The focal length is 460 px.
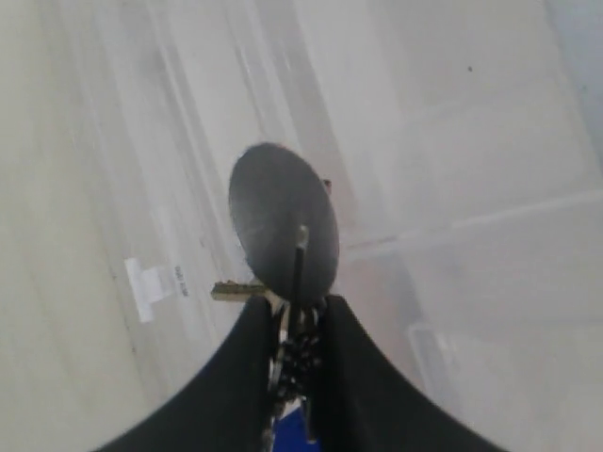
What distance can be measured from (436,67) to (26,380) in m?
0.258

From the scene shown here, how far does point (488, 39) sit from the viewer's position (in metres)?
0.245

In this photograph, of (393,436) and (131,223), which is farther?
(131,223)

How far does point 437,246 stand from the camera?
10.87 inches

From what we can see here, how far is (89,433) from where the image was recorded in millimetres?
219

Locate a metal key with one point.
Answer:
[236,291]

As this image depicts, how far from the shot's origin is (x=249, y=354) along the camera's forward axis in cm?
8.7

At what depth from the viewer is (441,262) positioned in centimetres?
27.7

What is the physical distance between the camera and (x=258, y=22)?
0.314 metres

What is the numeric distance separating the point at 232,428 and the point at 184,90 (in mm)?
259

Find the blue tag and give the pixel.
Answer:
(293, 432)

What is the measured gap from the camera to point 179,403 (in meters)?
0.071

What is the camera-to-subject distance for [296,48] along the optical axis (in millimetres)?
305

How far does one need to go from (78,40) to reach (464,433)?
273 mm

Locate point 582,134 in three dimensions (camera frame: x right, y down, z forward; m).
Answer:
(0.135, -0.035, 0.223)

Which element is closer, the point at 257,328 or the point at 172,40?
the point at 257,328

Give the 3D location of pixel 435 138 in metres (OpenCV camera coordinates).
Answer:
(0.078, -0.039, 0.268)

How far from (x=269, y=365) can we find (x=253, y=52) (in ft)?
0.836
